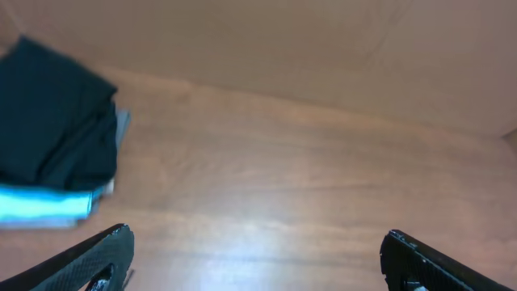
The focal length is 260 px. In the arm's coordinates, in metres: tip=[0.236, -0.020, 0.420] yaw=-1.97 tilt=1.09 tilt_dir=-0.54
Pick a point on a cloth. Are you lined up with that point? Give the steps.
Cloth: at (58, 118)
Where the gripper would land, going straight down: below the picture
Gap right in the picture ≈ -0.245 m
Gap up in the picture ≈ 0.236 m
Picture right, in the arm's axes = (cos(yaw), sin(yaw)) = (cos(-1.97), sin(-1.97)) = (-0.389, -0.921)
Picture up, in the arm's axes = (-sin(yaw), cos(yaw)) = (0.921, -0.389)
Move = gap right · picture right + gap up · picture up = -0.245 · (-0.389, -0.921) + 0.236 · (0.921, -0.389) = (0.313, 0.134) m
Goal = tip + move = (0.236, -0.020) + (0.313, 0.134) = (0.549, 0.114) m
Distance to move = √(0.313² + 0.134²) = 0.340 m
Lined up (within 0.02 m)? 0.340 ≥ 0.02, so no
